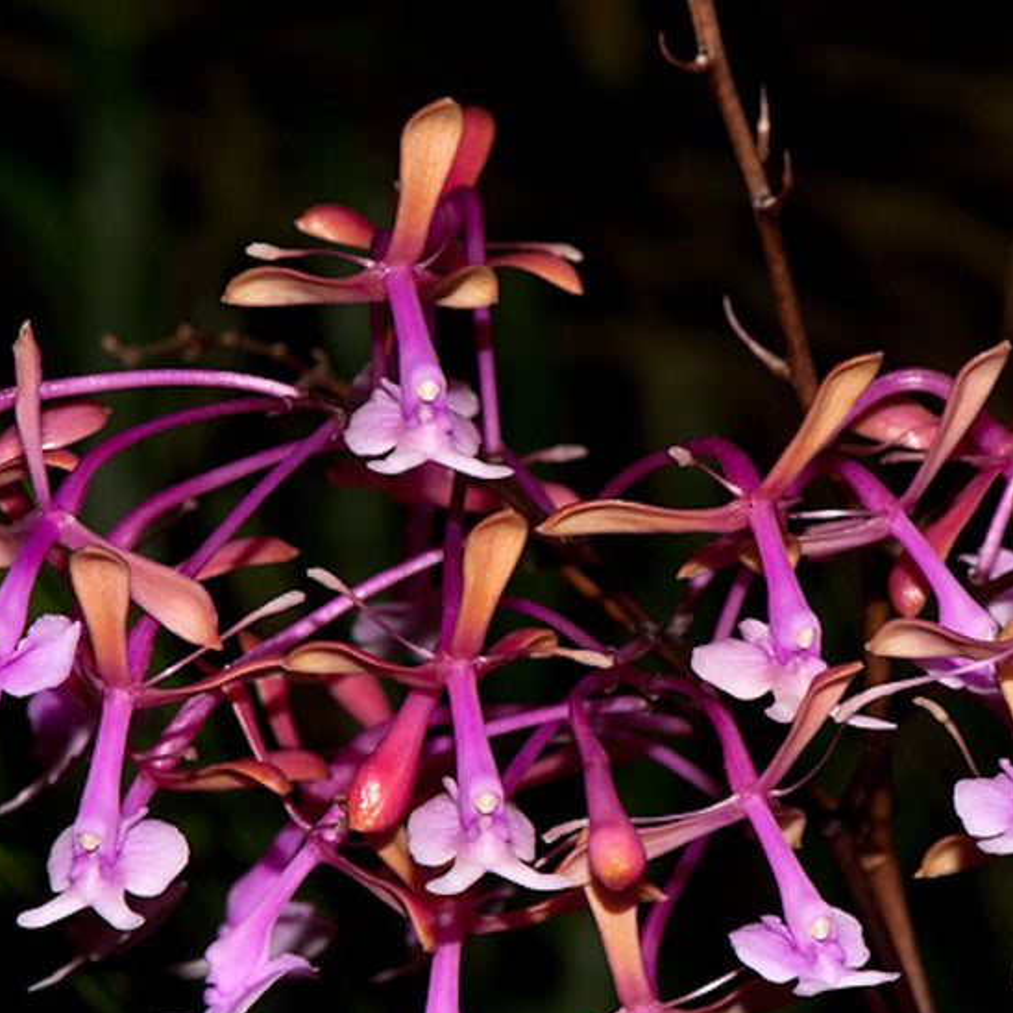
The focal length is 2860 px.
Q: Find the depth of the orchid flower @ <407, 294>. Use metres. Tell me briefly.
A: About 0.236 m.
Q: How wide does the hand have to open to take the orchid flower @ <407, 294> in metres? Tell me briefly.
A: Close to 0.029 m.
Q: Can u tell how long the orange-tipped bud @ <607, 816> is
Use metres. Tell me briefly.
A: It's 0.016 m long.
